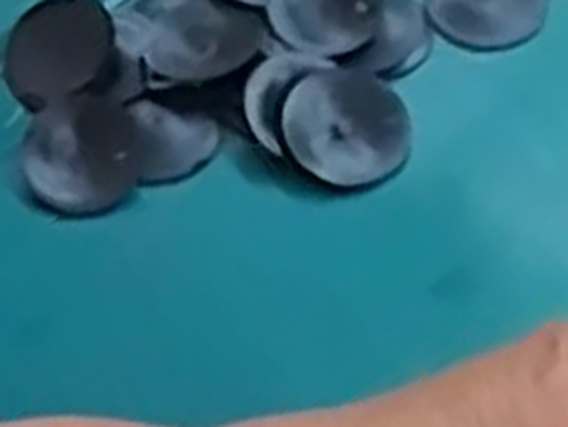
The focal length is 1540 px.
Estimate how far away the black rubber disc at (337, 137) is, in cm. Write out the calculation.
Opposite edges: (280, 129), (411, 129)
Actual size ≈ 3.0 cm
Apparent size = 411 - 280 = 131 px
Depth = focal length * actual size / apparent size = 1540 * 3.0 / 131 = 35.3 cm
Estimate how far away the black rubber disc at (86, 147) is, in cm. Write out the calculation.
Opposite edges: (82, 92), (82, 218)
Actual size ≈ 2.9 cm
Apparent size = 218 - 92 = 126 px
Depth = focal length * actual size / apparent size = 1540 * 2.9 / 126 = 35.4 cm
